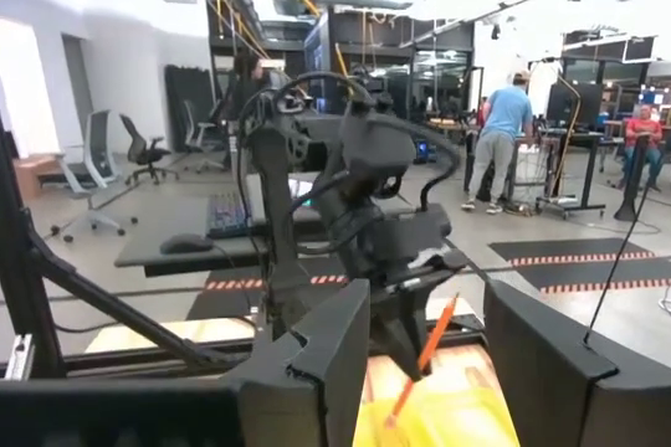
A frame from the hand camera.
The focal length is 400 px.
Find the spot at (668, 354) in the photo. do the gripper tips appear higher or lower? higher
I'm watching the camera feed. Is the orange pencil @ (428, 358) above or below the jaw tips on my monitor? below
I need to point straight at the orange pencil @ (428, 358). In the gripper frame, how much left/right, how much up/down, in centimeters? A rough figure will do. 2 cm right / 18 cm down
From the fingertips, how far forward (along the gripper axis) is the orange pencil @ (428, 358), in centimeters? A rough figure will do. approximately 19 cm
